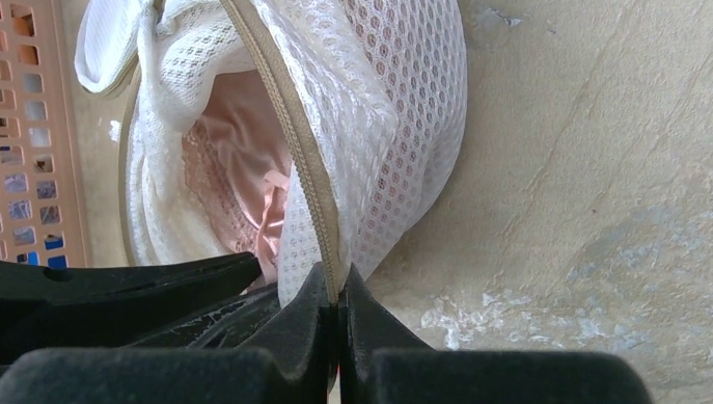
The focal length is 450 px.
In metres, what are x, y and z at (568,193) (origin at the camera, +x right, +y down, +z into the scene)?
(0.078, -0.003, 0.168)

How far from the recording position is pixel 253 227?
0.211 metres

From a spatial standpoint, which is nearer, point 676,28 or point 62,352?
point 62,352

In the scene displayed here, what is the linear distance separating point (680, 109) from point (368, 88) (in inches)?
3.98

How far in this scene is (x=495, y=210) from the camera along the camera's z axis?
0.183m

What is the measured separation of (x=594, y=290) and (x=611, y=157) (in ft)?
0.159

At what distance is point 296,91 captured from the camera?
0.117m

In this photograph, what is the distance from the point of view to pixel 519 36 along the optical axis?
0.171 metres

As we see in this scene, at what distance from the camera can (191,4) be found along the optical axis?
158 mm

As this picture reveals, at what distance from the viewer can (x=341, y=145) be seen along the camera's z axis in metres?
0.122

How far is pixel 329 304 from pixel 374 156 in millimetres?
49

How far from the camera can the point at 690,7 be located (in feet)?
0.470

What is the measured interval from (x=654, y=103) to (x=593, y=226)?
45 millimetres

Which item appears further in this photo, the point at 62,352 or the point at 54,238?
the point at 54,238

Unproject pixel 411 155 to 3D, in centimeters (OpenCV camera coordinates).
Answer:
(1.9, -1.6, 15.8)

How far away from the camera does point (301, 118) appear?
11.6 centimetres

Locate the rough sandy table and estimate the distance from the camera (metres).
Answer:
(618, 176), 0.158 metres

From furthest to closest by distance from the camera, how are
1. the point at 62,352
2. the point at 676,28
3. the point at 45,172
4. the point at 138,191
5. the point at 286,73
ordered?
the point at 45,172 > the point at 138,191 > the point at 676,28 > the point at 286,73 > the point at 62,352
